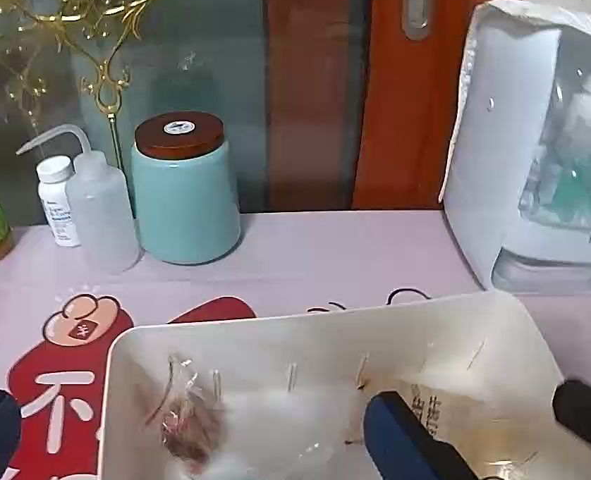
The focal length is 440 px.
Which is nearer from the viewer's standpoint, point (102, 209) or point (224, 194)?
point (102, 209)

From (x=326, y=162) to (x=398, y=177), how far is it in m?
0.096

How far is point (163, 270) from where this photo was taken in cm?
43.7

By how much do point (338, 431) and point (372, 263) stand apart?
0.205m

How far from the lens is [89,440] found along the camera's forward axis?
279 millimetres

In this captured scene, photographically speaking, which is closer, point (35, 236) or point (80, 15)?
point (80, 15)

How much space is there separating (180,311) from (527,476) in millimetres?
348

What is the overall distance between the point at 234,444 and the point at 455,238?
355 mm

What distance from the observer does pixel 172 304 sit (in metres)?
0.402

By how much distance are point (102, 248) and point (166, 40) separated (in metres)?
0.235

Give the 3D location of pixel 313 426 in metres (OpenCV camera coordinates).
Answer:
(0.019, 0.142, 0.315)

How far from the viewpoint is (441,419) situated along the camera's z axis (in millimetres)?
309

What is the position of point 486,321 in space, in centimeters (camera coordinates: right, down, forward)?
(16.5, 6.3, 33.7)

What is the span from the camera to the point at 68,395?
12.11 inches

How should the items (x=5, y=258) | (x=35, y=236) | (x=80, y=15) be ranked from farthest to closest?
(x=35, y=236)
(x=5, y=258)
(x=80, y=15)

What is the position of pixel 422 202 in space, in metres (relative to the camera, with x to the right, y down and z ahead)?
(0.176, -0.052, 0.581)

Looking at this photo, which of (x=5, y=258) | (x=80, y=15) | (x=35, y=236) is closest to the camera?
(x=80, y=15)

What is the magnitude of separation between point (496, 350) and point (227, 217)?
289 millimetres

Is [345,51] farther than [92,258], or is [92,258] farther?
[345,51]

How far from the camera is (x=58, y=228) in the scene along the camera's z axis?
433 mm

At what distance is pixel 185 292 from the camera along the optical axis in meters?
0.415

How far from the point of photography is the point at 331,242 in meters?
0.495

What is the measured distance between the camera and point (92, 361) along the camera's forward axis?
1.107ft
